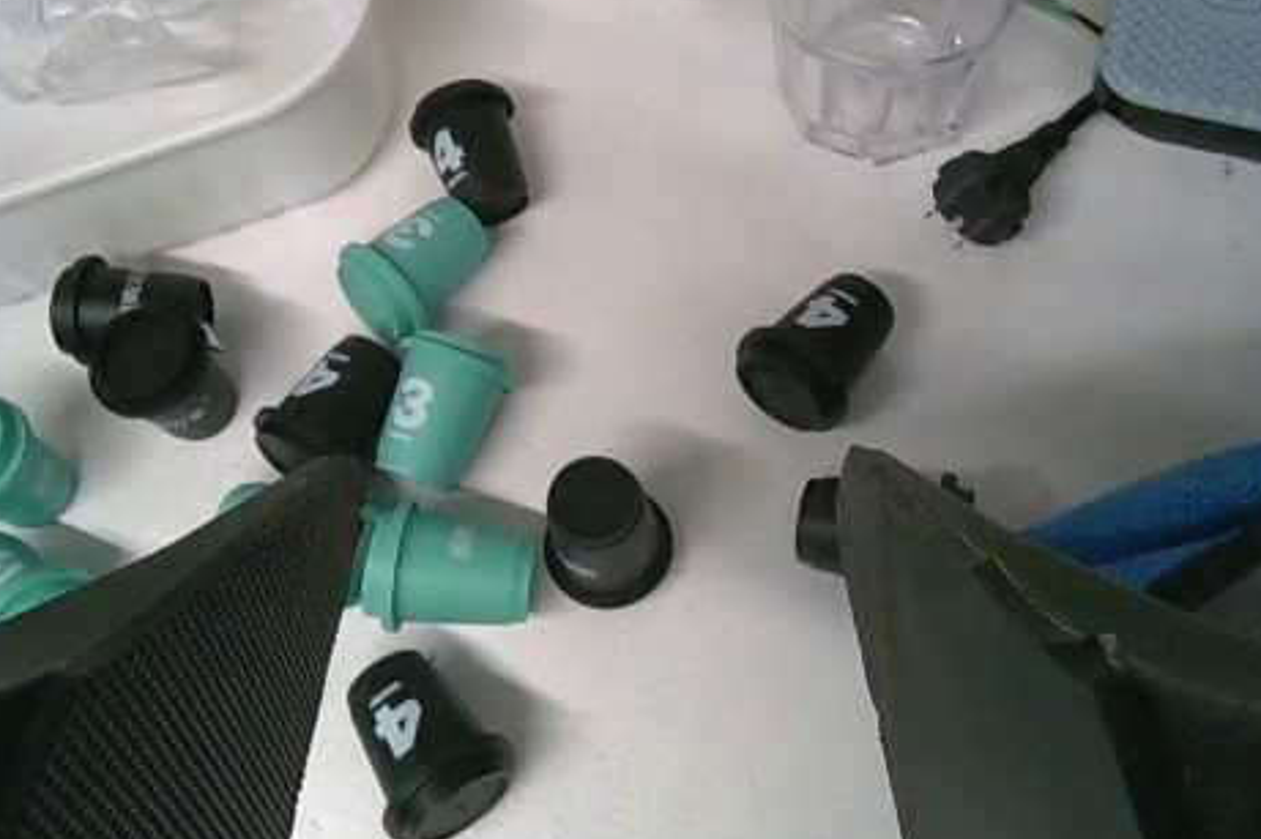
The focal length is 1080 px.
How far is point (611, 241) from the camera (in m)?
0.36
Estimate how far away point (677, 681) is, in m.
0.29
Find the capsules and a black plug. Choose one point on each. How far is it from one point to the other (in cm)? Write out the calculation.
Capsules: at (433, 411), depth ≈ 30.8 cm
Black plug: at (988, 187), depth ≈ 32.3 cm
Difference in the image plane ≈ 17.8 cm
Depth difference = 32.3 − 30.8 = 1.5 cm
Total distance = √(difference in the image plane² + depth difference²) = √(17.8² + 1.5²) = 17.9 cm
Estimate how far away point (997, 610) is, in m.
0.09
